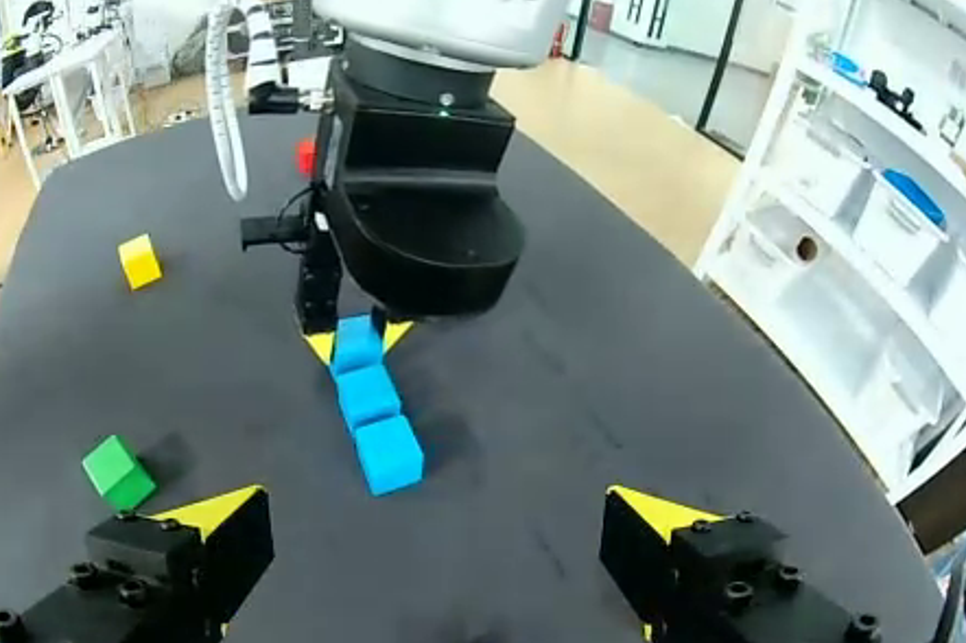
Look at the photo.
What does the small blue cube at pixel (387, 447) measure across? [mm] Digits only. 32
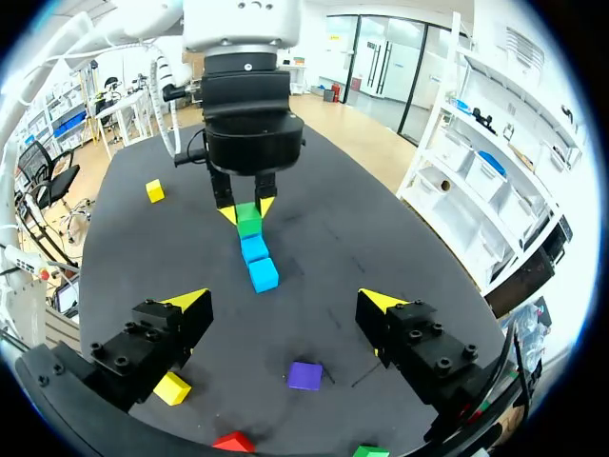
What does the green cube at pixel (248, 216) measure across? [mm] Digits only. 32
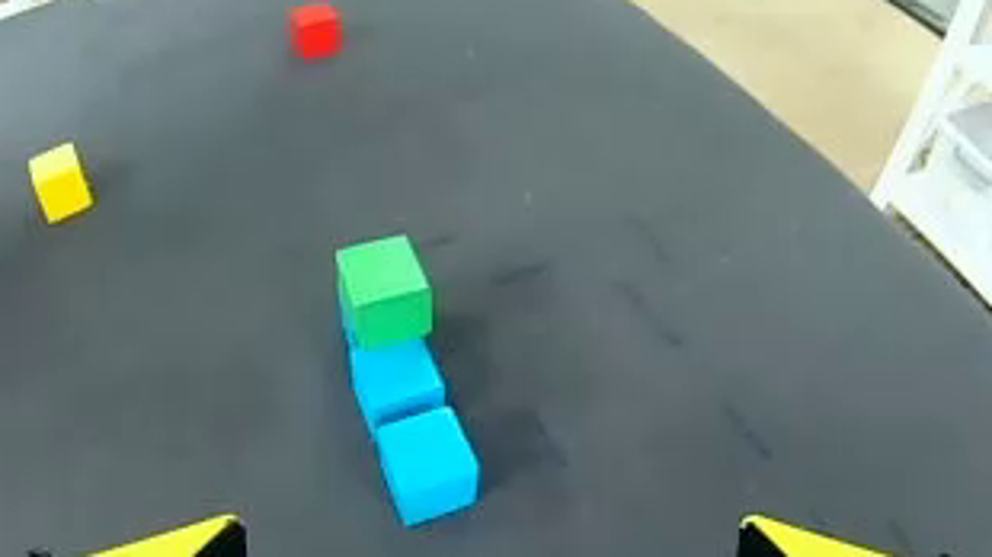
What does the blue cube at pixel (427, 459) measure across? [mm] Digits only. 32
